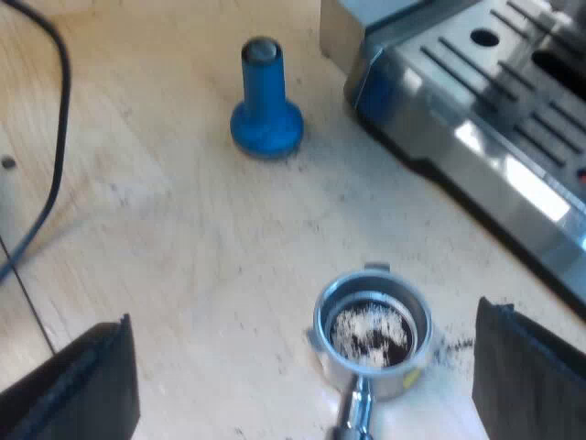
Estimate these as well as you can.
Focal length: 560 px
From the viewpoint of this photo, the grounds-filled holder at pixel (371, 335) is 0.30 m away.
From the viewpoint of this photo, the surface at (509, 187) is 0.31 m away.
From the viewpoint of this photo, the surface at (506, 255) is 0.35 m away.
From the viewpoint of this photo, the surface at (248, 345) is 0.31 m away.
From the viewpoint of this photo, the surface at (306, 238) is 0.35 m away.
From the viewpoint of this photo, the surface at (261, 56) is 0.34 m away.
